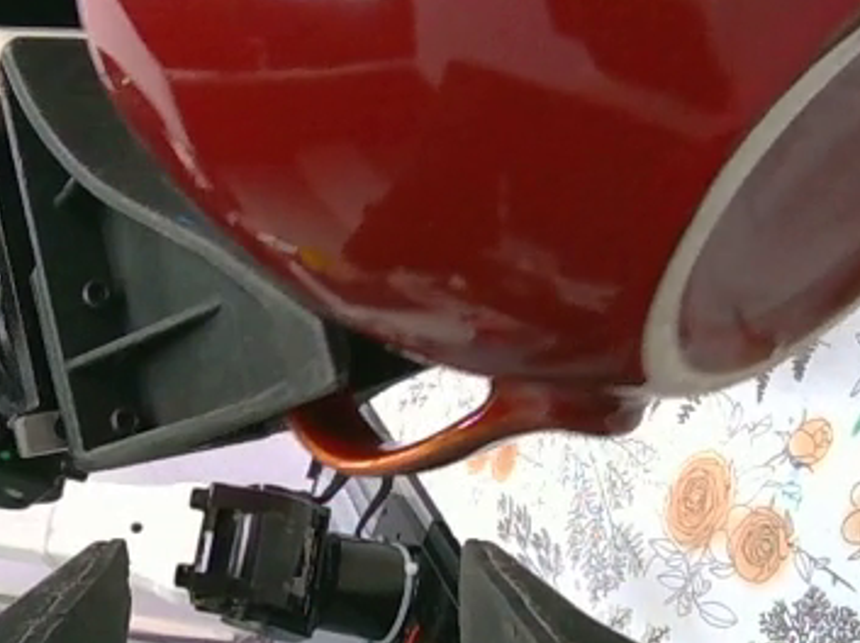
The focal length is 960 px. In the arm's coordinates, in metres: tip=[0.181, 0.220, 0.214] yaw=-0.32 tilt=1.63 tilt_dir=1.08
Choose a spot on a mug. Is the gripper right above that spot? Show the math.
Mug: pixel (571, 86)
Going straight down, the gripper lands: right of the image
Error right in the image ≈ 0.083 m (measured in the arm's xy plane; from this camera angle, the point appears left of the landing spot)
Error up in the image ≈ -0.014 m
Image right, in the arm's axes = (cos(yaw), sin(yaw)) = (cos(-0.32), sin(-0.32)) = (0.949, -0.315)
Image up, in the arm's axes = (-sin(yaw), cos(yaw)) = (0.315, 0.949)
Move = error right × image right + error up × image up = 0.083 × (0.949, -0.315) + (-0.014) × (0.315, 0.949) = (0.074, -0.039) m
New position = tip + move = (0.181, 0.220) + (0.074, -0.039) = (0.255, 0.181) m
Length of the move = √(0.074² + (-0.039)²) = 0.084 m
Lined up (within 0.02 m)? 0.084 ≥ 0.02, so no
